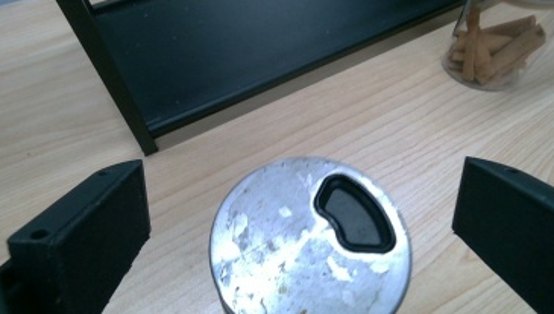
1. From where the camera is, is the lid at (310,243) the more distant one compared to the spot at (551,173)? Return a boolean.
False
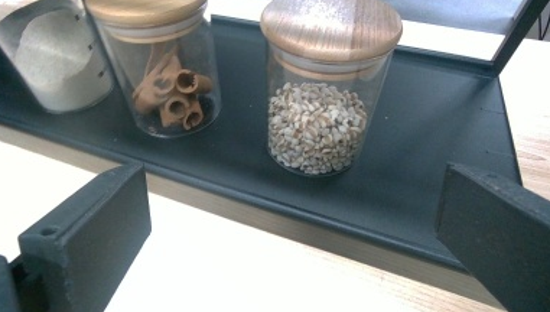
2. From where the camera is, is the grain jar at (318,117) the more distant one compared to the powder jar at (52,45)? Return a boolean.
False
